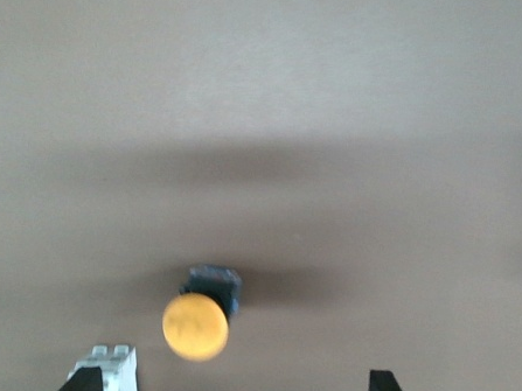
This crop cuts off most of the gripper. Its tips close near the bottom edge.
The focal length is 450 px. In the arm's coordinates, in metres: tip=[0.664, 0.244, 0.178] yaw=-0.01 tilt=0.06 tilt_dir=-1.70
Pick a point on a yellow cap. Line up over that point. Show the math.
Yellow cap: at (195, 326)
Where the gripper would land: (255, 255)
Gap right in the picture ≈ -0.034 m
Gap up in the picture ≈ -0.022 m
Picture right, in the arm's axes = (cos(yaw), sin(yaw)) = (cos(-0.01), sin(-0.01)) = (1.000, -0.010)
Picture up, in the arm's axes = (-sin(yaw), cos(yaw)) = (0.010, 1.000)
Move = gap right × picture right + gap up × picture up = -0.034 × (1.000, -0.010) + (-0.022) × (0.010, 1.000) = (-0.034, -0.022) m
Goal = tip + move = (0.664, 0.244) + (-0.034, -0.022) = (0.630, 0.222) m
Distance to move = √((-0.034)² + (-0.022)²) = 0.040 m
Lined up before moving (within 0.02 m)? 0.040 ≥ 0.02, so no
